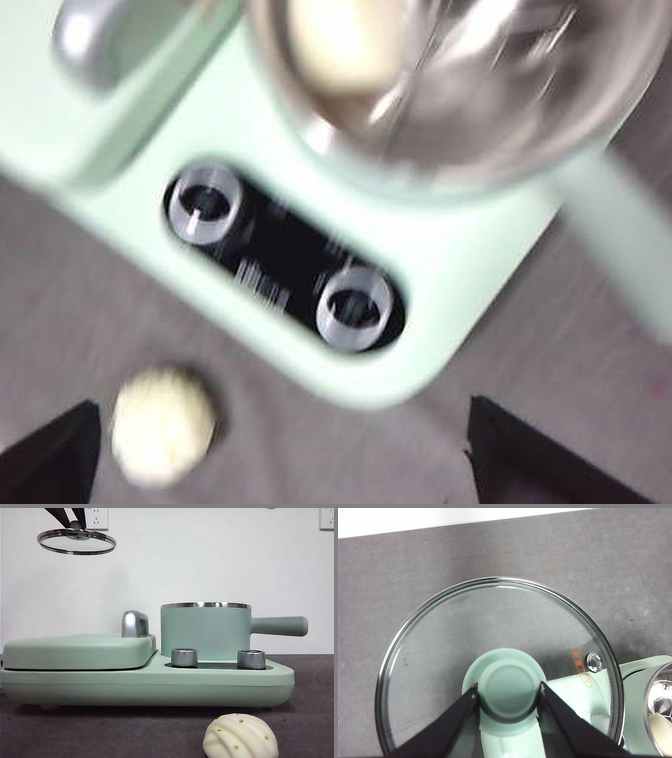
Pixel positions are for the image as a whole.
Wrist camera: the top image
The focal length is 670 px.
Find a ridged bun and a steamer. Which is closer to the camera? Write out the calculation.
Ridged bun: at (164, 423), depth ≈ 35.1 cm
Steamer: at (472, 128), depth ≈ 27.0 cm
Depths: 27.0 < 35.1
Closer: steamer
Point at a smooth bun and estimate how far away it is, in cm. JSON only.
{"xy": [346, 9], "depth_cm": 26.1}
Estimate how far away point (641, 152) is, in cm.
37.0
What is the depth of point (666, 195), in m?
0.37
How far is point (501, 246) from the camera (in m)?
0.32
